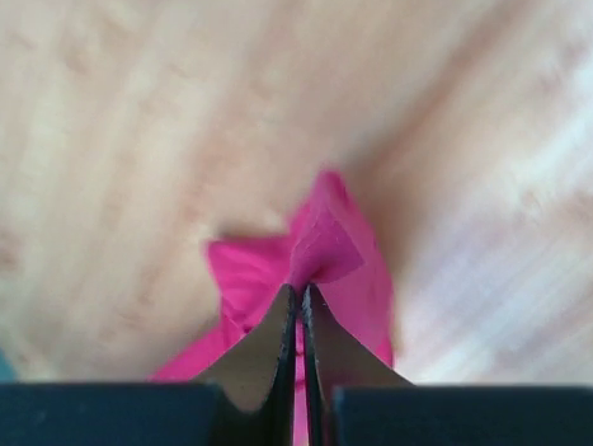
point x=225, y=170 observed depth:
457 mm
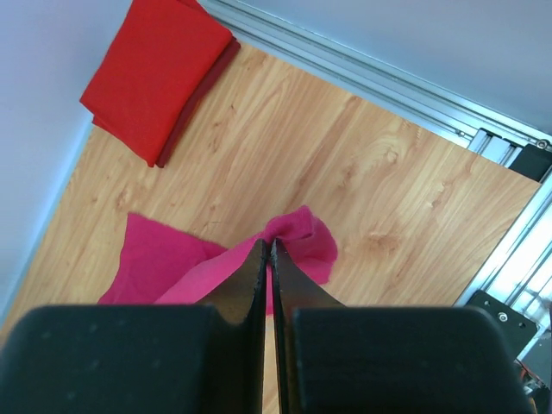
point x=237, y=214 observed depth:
543 mm
